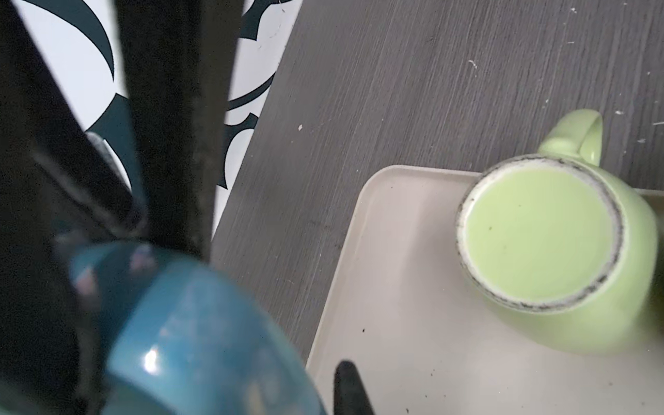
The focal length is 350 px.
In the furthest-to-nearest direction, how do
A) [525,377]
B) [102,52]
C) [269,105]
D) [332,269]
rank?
1. [269,105]
2. [102,52]
3. [332,269]
4. [525,377]

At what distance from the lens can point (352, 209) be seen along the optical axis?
34.2 cm

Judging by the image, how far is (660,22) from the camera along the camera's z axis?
0.22 m

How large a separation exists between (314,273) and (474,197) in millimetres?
218

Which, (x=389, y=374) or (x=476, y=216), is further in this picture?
(x=389, y=374)

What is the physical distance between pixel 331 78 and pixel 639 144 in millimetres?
300

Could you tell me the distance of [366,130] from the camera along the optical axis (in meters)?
0.36

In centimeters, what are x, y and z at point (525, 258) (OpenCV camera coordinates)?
(7.5, 1.8, 14.1)

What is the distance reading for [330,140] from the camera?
1.281 ft

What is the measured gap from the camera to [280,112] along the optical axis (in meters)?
0.47

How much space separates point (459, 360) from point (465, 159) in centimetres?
13.8

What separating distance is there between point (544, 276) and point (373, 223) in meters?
0.19

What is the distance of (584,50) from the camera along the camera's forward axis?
0.807ft

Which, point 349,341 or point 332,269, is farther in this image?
point 332,269

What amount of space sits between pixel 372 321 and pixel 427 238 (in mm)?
78

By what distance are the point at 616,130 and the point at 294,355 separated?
0.836 ft

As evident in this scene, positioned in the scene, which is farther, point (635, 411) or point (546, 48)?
point (546, 48)

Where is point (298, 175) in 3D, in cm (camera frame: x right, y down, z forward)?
(-4.1, -3.7, 40.9)

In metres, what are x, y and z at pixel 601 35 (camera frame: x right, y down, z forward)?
(0.184, -0.110, 0.242)

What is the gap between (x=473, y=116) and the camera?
28.6 cm

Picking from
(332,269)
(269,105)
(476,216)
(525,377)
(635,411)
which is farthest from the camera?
(269,105)

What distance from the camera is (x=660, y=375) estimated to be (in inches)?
7.24

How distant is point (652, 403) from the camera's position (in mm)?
183
